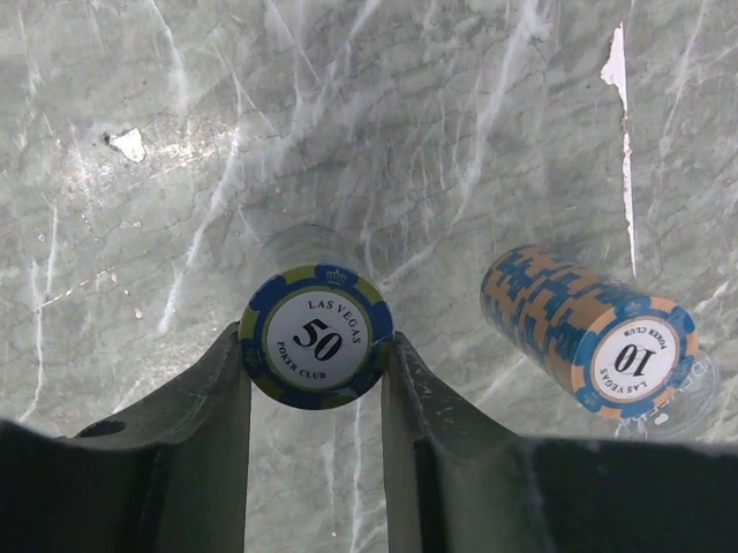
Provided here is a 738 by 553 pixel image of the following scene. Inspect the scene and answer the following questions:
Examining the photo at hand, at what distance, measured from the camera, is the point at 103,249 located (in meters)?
0.17

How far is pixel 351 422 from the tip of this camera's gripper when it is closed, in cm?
8.0

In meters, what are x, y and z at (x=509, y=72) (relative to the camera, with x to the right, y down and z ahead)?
(0.050, -0.074, 0.182)

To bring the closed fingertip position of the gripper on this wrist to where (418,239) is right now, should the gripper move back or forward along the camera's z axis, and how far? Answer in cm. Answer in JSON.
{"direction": "forward", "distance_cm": 4.7}

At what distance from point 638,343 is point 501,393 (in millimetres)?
86

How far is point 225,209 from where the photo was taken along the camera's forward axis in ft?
0.58

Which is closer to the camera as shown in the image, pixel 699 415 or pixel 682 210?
pixel 682 210

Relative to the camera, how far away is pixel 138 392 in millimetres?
193

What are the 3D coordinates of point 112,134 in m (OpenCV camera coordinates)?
(-0.087, -0.048, 0.164)

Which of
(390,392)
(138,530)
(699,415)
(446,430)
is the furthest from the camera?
(699,415)

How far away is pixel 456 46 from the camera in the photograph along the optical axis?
0.578ft

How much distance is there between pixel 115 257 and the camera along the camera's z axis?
17.6cm

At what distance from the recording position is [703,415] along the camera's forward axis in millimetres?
246

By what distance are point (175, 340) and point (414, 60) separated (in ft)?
0.45

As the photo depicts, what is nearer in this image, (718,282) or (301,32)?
(301,32)

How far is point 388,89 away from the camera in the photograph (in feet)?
0.58

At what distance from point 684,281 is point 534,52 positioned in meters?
0.12

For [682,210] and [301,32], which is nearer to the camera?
[301,32]

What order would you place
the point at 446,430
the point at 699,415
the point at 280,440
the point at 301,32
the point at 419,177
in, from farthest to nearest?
the point at 699,415, the point at 280,440, the point at 419,177, the point at 301,32, the point at 446,430

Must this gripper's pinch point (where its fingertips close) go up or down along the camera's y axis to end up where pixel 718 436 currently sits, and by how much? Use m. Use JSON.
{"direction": "down", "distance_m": 0.062}

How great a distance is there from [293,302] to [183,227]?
0.08 metres

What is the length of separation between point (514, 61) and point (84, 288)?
0.18 m

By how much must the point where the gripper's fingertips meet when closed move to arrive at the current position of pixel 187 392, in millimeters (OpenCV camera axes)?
(-21, 3, -57)

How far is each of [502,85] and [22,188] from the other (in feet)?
0.56

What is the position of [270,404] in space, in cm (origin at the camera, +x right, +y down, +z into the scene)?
(-4.1, 5.3, 20.5)

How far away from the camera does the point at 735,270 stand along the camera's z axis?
0.744 feet

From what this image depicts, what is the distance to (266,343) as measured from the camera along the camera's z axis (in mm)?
124
